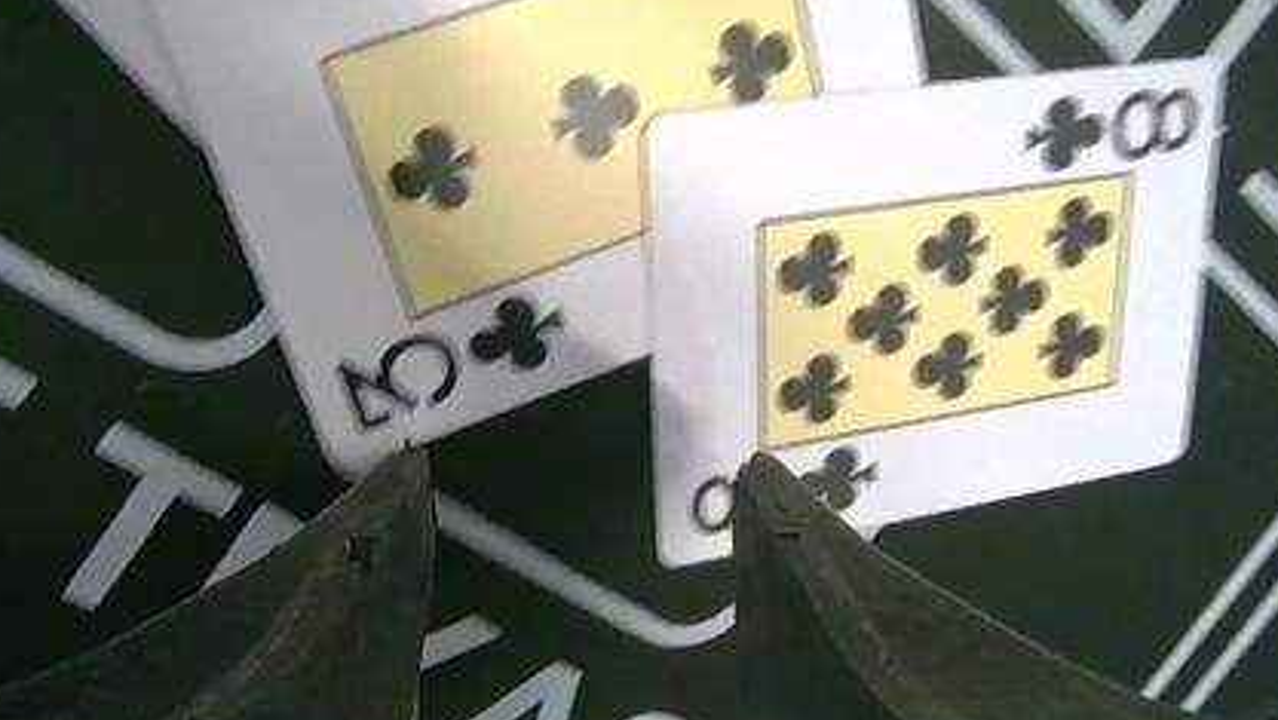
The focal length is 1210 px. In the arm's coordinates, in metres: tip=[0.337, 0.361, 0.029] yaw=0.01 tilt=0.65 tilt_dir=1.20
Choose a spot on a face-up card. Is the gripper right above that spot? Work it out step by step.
Face-up card: pixel (927, 295)
Where the gripper would land: (559, 457)
Gap right in the picture ≈ 0.053 m
Gap up in the picture ≈ 0.018 m
Picture right, in the arm's axes = (cos(yaw), sin(yaw)) = (cos(0.01), sin(0.01)) = (1.000, 0.010)
Picture up, in the arm's axes = (-sin(yaw), cos(yaw)) = (-0.010, 1.000)
Move = gap right × picture right + gap up × picture up = 0.053 × (1.000, 0.010) + 0.018 × (-0.010, 1.000) = (0.053, 0.019) m
Goal = tip + move = (0.337, 0.361) + (0.053, 0.019) = (0.390, 0.380) m
Distance to move = √(0.053² + 0.019²) = 0.056 m
Lined up (within 0.02 m)? 0.056 ≥ 0.02, so no
